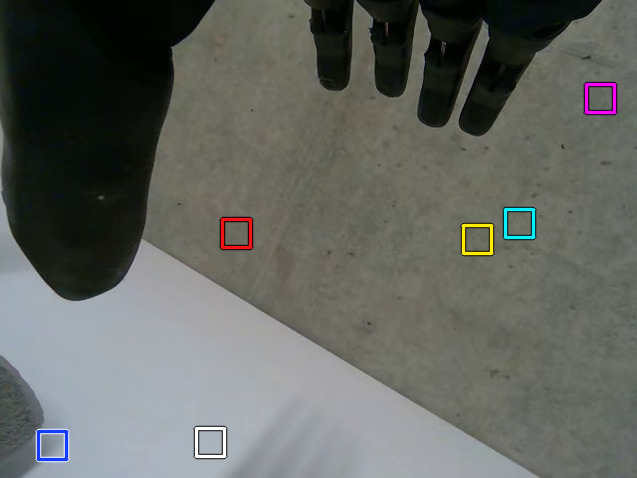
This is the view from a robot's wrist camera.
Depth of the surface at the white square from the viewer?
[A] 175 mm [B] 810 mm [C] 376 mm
C

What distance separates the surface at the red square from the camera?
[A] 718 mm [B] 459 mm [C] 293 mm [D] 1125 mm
A

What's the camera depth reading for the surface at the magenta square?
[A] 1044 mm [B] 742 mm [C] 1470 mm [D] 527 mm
D

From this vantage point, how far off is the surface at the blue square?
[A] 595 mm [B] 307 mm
B

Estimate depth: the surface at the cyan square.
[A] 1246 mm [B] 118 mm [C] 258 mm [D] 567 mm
D

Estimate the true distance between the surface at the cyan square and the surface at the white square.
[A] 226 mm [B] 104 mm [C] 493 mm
C

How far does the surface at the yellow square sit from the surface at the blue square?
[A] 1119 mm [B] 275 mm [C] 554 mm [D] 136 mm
C

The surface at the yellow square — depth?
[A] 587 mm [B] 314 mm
A

